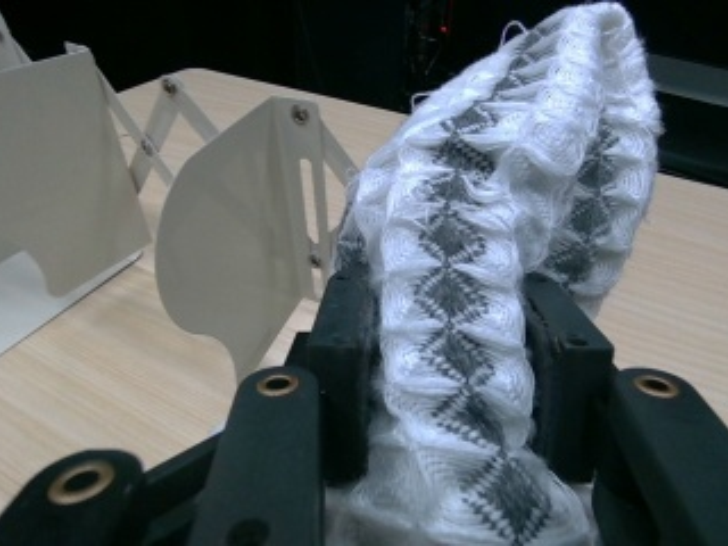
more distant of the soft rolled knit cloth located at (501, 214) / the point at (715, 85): The point at (715, 85).
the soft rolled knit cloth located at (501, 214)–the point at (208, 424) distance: 0.238m.
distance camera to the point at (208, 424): 0.277m.
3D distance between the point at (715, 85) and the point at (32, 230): 1.900m.
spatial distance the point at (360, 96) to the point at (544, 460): 1.891m.
